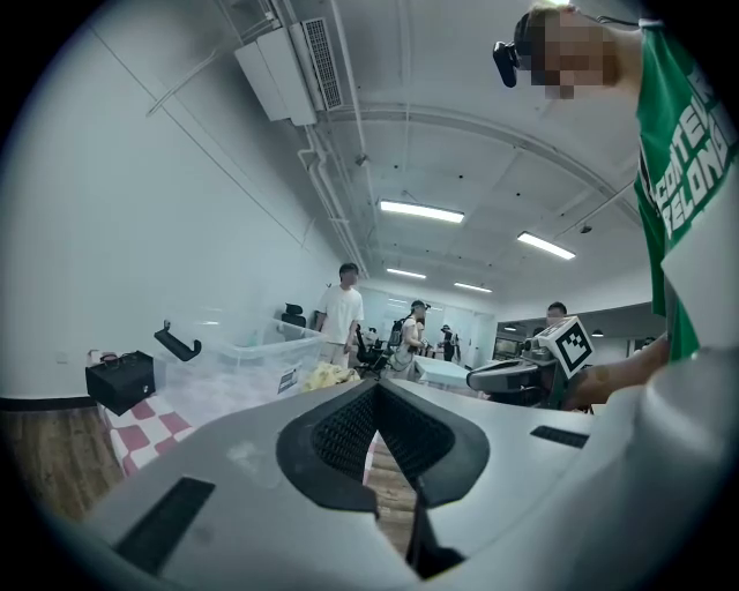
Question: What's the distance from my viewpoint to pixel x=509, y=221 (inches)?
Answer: 111.1 in or so.

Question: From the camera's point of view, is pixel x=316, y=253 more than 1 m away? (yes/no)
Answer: yes

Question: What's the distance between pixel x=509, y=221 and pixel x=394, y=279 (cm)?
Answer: That's roughly 376.8 cm.

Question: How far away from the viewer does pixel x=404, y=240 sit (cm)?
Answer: I'd say 502.3 cm.

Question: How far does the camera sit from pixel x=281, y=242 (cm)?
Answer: Its depth is about 228.3 cm.

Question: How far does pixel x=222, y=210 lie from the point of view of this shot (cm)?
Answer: 127.7 cm from the camera.

